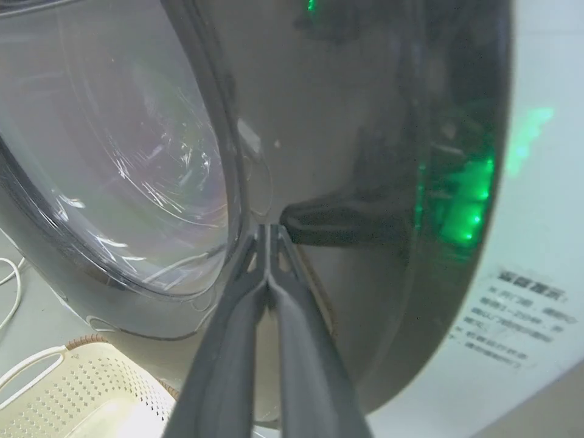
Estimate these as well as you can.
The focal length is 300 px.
Operator: Which object, pixel (114, 248) or pixel (73, 412), has more distance to the camera?
Robot: The more distant is pixel (73, 412).
Operator: Tell me the distance between pixel (9, 52) and pixel (134, 376).
Robot: That's roughly 45 cm.
Operator: Estimate, in the real 3D scene, the distance from pixel (17, 207) to pixel (150, 295).
Robot: About 18 cm.
Operator: How far away does pixel (9, 52) sit from the point where this was shot?
Robot: Looks like 21 cm.
Operator: More than 20 cm between the camera and pixel (17, 207)?
Robot: Yes.
Operator: Depth to pixel (150, 295), please.
Robot: 26 cm or so.
